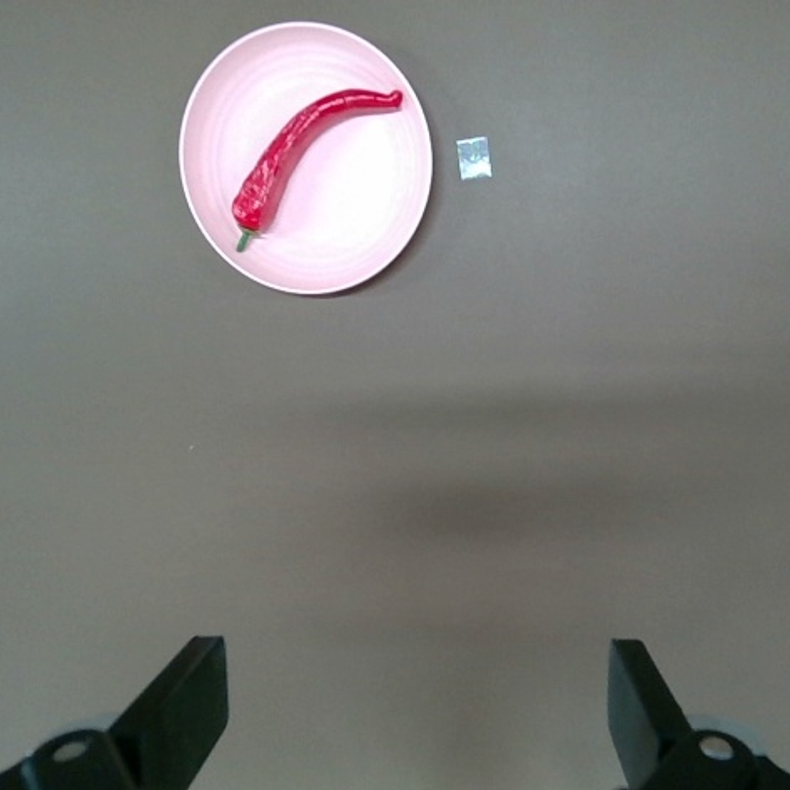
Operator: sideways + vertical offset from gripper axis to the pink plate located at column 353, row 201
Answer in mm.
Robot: It's 77 mm left and 196 mm up in the gripper's frame.
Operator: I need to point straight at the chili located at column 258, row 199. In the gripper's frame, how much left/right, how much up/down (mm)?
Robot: To line the gripper up with the chili located at column 258, row 199 in its own frame, it should move 148 mm left and 194 mm up.
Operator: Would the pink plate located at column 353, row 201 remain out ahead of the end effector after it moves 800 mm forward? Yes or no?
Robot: no
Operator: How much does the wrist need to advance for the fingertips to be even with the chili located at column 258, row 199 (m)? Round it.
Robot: Around 0.36 m forward.
